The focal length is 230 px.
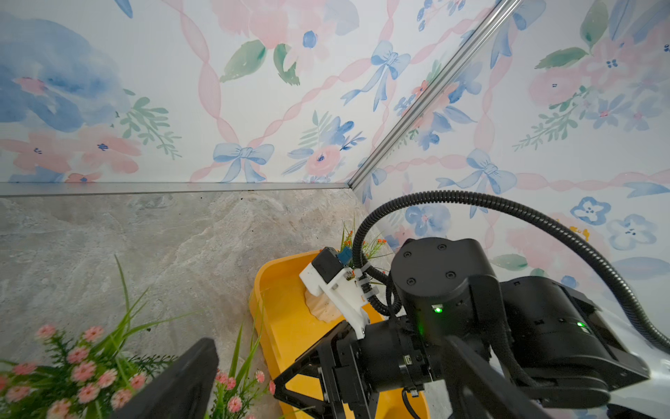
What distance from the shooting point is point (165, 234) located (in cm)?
40.1

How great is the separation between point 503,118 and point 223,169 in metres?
0.747

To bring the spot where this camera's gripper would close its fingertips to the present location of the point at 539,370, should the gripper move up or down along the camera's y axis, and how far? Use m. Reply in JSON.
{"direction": "down", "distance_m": 0.057}

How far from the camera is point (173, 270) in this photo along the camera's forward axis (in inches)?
14.82

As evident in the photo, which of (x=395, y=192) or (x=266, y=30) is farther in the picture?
(x=395, y=192)

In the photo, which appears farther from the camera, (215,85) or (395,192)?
(395,192)

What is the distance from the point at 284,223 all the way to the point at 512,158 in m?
0.635

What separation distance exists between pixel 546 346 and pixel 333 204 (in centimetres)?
62.8

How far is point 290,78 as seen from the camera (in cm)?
46.1

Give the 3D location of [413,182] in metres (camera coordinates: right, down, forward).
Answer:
(0.295, -0.101, 0.829)

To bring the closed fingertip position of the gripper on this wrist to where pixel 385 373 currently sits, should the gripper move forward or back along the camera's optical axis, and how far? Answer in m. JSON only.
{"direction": "forward", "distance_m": 0.116}

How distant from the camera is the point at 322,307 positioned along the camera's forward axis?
46.3 centimetres

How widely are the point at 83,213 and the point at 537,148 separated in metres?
0.951

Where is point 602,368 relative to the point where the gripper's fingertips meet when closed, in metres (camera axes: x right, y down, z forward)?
(0.190, 0.051, 0.068)

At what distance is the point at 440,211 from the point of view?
0.787 meters

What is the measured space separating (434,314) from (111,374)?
0.222 meters

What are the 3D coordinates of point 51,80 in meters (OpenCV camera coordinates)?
(-0.333, -0.149, 0.280)

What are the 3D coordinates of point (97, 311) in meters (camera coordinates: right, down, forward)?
(-0.295, 0.117, 0.297)

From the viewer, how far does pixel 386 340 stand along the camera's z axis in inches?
8.60

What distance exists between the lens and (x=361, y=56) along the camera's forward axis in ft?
1.702

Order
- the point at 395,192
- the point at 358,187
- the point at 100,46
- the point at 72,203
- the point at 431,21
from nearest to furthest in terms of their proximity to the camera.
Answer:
the point at 100,46
the point at 72,203
the point at 431,21
the point at 395,192
the point at 358,187

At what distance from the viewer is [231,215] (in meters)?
0.507

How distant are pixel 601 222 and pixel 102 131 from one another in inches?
38.92

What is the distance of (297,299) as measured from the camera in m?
0.480

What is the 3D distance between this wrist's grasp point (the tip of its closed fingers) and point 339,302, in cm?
14.8

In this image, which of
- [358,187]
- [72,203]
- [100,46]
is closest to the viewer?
[100,46]
